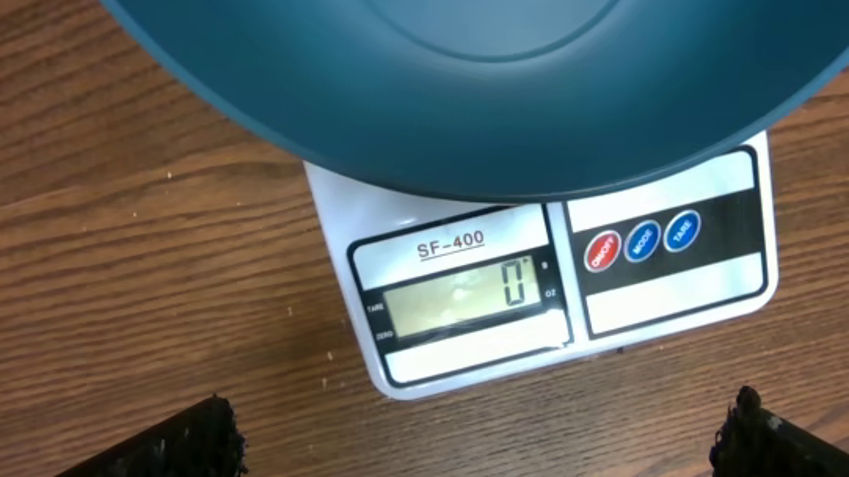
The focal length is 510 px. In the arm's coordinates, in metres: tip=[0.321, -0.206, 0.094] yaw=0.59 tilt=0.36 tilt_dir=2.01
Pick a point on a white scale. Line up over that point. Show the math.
White scale: at (496, 289)
Spot straight below the gripper: (472, 322)
Gap right in the image: about 0.008 m
Gap up in the image: about 0.012 m
Image right, in the arm's axes = (cos(yaw), sin(yaw)) = (cos(0.59), sin(0.59)) = (0.831, 0.556)
Image up, in the arm's axes = (-sin(yaw), cos(yaw)) = (-0.556, 0.831)
Move = gap right * image right + gap up * image up = 0.008 * (0.831, 0.556) + 0.012 * (-0.556, 0.831) = (0.000, 0.014) m
New position = tip + move = (0.321, -0.206) + (0.000, 0.014) = (0.321, -0.192) m
Distance to move = sqrt(0.000^2 + 0.014^2) = 0.014 m
Lined up before moving (within 0.02 m)? 0.014 < 0.02, so yes
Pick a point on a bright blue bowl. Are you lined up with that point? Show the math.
Bright blue bowl: at (465, 82)
Spot straight below the gripper: (472, 322)
Gap right in the image: about -0.004 m
Gap up in the image: about 0.076 m
Image right, in the arm's axes = (cos(yaw), sin(yaw)) = (cos(0.59), sin(0.59)) = (0.831, 0.556)
Image up, in the arm's axes = (-sin(yaw), cos(yaw)) = (-0.556, 0.831)
Move = gap right * image right + gap up * image up = -0.004 * (0.831, 0.556) + 0.076 * (-0.556, 0.831) = (-0.046, 0.061) m
New position = tip + move = (0.321, -0.206) + (-0.046, 0.061) = (0.275, -0.145) m
Distance to move = sqrt((-0.046)^2 + 0.061^2) = 0.076 m
Lined up (within 0.02 m)? 0.076 >= 0.02, so no
